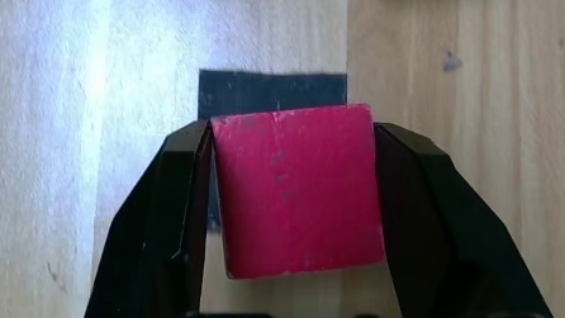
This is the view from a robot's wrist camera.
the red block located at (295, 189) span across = 3.7 cm.
